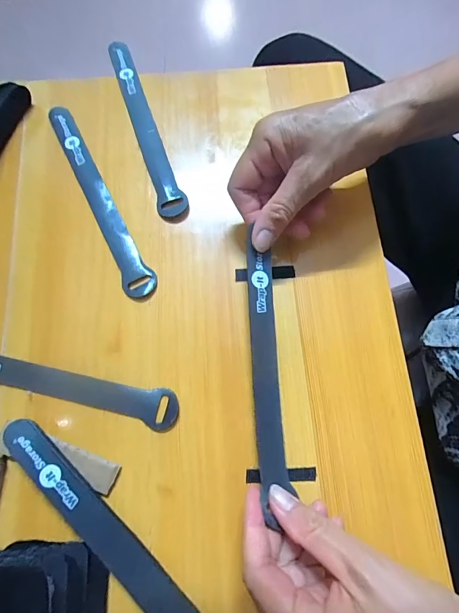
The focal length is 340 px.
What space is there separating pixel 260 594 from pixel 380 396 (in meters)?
0.151

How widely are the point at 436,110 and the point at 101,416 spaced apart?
0.311 m

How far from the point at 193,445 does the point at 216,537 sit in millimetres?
60

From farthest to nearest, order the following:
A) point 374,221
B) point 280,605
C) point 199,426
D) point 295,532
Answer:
1. point 374,221
2. point 199,426
3. point 295,532
4. point 280,605

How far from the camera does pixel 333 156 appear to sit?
8.54 inches

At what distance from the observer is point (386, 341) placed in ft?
0.881

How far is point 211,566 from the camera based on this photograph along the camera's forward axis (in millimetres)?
222

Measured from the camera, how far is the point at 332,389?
25.6 cm

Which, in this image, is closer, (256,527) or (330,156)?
(256,527)

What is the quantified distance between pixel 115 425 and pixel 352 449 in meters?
0.169

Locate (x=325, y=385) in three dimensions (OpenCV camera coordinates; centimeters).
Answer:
(7.2, 5.9, 25.6)

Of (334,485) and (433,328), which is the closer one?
(334,485)

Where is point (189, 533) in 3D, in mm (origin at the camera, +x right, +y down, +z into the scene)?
(-26, 151, 228)

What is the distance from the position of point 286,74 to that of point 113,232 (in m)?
0.228

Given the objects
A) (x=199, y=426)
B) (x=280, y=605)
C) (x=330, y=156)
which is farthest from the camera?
(x=199, y=426)

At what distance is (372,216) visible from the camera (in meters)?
0.380

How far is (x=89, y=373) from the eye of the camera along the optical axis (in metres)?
0.254

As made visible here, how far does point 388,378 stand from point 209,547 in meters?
0.173

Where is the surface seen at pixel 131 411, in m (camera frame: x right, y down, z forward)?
(-0.070, 0.075, 0.246)

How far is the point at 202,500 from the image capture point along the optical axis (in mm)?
232

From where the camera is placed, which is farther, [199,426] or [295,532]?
[199,426]

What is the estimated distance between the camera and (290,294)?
0.271 meters

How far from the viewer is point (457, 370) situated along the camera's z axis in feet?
0.884
